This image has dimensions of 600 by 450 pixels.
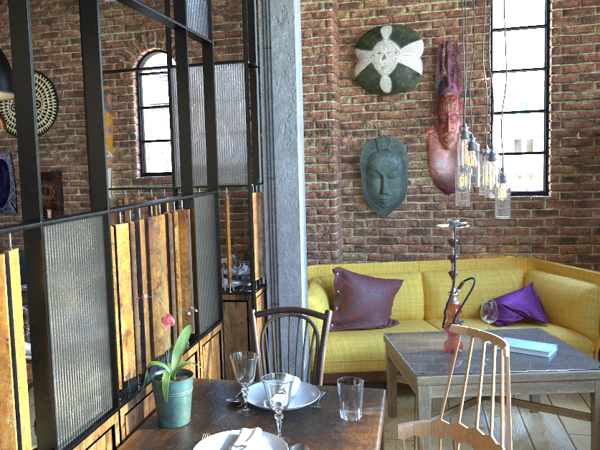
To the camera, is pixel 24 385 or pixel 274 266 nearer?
pixel 24 385

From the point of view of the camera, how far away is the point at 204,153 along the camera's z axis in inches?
136

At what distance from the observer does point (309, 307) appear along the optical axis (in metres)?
3.99

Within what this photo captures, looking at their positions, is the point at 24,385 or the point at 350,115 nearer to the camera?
the point at 24,385

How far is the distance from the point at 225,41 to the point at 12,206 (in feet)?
8.13

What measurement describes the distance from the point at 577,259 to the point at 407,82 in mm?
1813

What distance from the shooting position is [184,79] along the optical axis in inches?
97.4

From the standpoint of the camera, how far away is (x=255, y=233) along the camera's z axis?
3595mm

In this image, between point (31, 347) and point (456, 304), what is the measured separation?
7.85ft

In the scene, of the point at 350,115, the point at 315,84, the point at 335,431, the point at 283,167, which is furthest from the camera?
the point at 350,115

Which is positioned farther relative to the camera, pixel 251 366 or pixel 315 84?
pixel 315 84

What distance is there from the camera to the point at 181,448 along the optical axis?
183 cm

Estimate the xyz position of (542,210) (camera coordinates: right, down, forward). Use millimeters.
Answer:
(1789, -110, 4851)

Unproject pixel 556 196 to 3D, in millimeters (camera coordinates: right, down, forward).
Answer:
(1879, -210, 4818)

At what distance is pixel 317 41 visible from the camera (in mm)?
4643

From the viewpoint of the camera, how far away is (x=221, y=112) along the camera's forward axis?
11.2ft

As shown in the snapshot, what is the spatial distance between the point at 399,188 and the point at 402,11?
1.34 meters

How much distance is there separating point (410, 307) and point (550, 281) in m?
0.95

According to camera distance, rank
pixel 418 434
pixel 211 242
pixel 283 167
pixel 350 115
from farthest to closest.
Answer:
pixel 350 115 > pixel 283 167 > pixel 211 242 > pixel 418 434

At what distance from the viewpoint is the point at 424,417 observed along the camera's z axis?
3120 mm

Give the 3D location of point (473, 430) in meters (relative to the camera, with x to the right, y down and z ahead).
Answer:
(0.56, 0.66, 2.10)

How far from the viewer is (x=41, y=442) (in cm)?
154

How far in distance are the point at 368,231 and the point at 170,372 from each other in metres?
3.26
